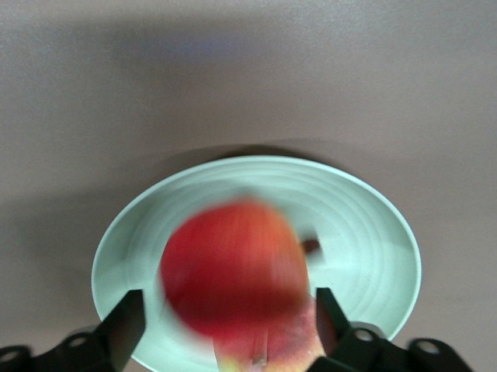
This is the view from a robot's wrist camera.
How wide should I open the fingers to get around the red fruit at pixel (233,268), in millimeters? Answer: The real width of the red fruit at pixel (233,268) is roughly 78 millimeters.
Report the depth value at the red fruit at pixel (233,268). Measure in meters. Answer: Measured from the camera, the red fruit at pixel (233,268) is 0.151 meters away.
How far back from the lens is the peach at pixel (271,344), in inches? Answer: Seen from the camera, the peach at pixel (271,344) lies at a depth of 6.5 inches.
